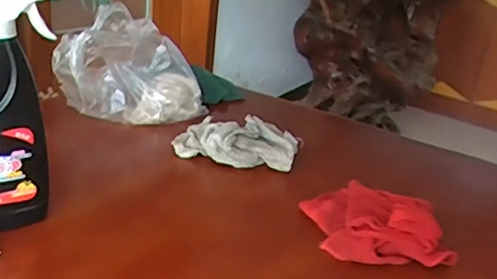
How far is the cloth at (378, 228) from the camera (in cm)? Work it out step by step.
Endpoints: (300, 208), (441, 228)
Physical size ≈ 16.9 cm
Apparent size = √((441 - 300)² + (228 - 208)²) = 142 px
Focal length ≈ 520 px
Distance from the camera = focal length × physical size / apparent size = 520 × 16.9 / 142 = 61.9 cm
